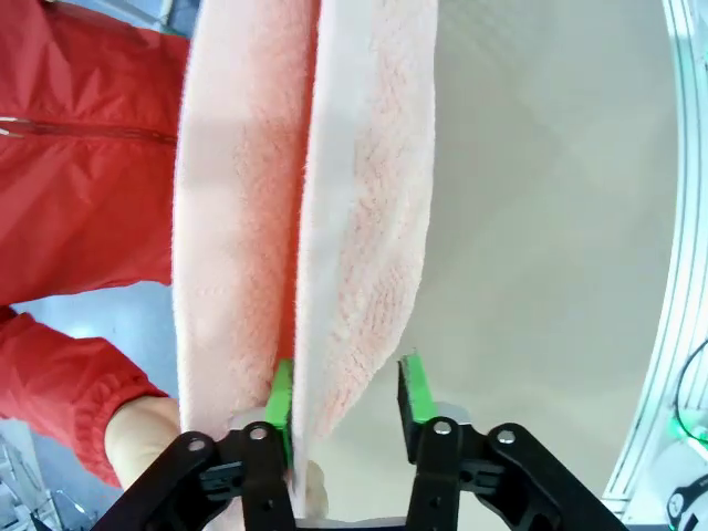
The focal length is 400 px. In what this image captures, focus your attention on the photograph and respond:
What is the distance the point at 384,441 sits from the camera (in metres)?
0.50

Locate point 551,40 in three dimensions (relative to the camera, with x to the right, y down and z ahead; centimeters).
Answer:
(24.1, -28.2, 38.9)

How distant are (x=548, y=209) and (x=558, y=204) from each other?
1.4cm

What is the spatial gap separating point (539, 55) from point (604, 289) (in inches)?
11.32

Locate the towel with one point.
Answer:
(365, 199)

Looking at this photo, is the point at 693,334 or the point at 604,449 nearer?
the point at 604,449

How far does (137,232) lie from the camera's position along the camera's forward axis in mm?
443

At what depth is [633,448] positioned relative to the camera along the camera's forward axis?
51.6 cm

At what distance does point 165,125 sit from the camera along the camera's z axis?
41.8 centimetres

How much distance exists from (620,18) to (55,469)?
3815 millimetres

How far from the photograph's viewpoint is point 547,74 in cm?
39.7

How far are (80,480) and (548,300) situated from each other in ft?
10.44

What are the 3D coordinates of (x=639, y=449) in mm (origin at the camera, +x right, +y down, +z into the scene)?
(490, 304, 512)

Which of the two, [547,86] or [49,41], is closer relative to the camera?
[49,41]

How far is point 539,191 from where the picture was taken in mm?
417

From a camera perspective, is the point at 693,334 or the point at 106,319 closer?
the point at 693,334

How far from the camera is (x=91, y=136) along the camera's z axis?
33.8 centimetres

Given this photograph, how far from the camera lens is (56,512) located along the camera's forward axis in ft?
7.89
